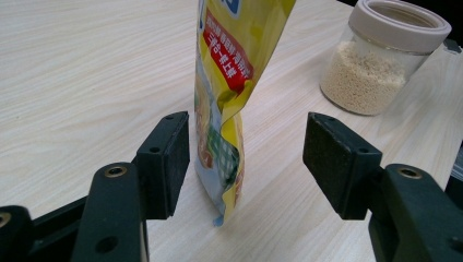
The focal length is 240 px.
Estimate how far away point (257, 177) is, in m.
0.189
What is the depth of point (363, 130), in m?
0.240
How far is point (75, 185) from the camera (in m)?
0.168
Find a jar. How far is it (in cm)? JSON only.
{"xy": [395, 32], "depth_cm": 19.3}
